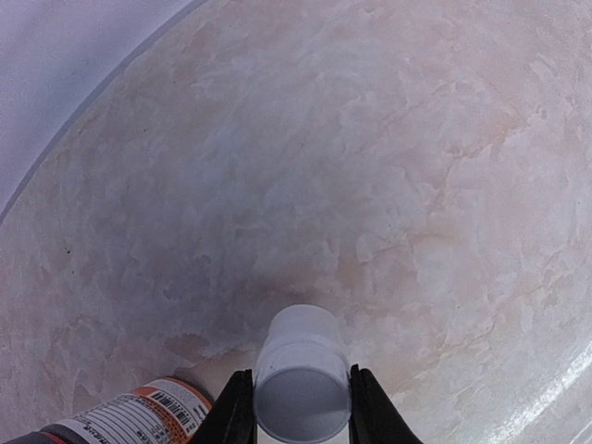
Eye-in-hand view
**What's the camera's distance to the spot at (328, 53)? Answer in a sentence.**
It's roughly 6.8 in from the lens.

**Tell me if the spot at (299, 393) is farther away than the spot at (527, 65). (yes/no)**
no

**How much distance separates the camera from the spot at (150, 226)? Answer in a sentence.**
The spot at (150, 226) sits about 7.2 in away.

